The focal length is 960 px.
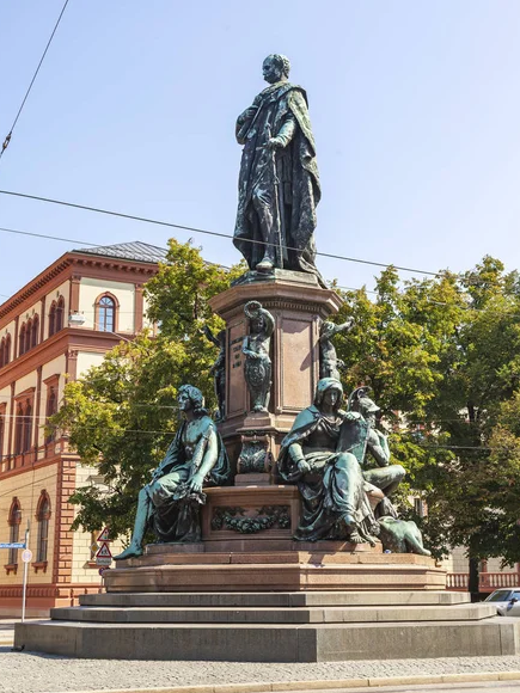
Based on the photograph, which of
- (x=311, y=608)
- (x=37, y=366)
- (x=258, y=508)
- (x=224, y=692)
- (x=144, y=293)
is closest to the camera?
(x=224, y=692)

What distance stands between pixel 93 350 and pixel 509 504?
22146 millimetres

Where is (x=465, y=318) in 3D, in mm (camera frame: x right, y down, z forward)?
(6917, -945, 32341)

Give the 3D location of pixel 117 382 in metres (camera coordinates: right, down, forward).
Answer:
(-4.33, 1.11, 29.28)

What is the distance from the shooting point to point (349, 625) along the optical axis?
10.1 metres

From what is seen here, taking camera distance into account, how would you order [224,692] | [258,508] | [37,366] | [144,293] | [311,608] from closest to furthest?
[224,692] → [311,608] → [258,508] → [144,293] → [37,366]

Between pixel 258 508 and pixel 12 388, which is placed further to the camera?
pixel 12 388

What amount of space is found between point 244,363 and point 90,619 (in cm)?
417

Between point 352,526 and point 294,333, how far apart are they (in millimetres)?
3372

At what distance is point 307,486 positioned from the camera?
12.3m

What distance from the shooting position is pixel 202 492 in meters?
12.4

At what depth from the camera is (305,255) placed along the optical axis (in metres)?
14.9

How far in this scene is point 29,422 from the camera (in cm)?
4972

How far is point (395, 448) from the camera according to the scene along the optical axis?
2731 centimetres

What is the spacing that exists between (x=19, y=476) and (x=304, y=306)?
3818cm

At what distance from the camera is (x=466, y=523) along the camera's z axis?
1269 inches

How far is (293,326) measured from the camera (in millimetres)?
14024

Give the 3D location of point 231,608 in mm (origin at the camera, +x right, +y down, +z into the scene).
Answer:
(-315, 2878, 10544)

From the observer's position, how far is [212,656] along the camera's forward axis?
997cm

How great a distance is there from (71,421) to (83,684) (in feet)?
65.8

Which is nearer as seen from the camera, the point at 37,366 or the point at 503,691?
the point at 503,691

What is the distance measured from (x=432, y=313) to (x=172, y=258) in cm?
827

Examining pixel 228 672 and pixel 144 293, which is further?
pixel 144 293
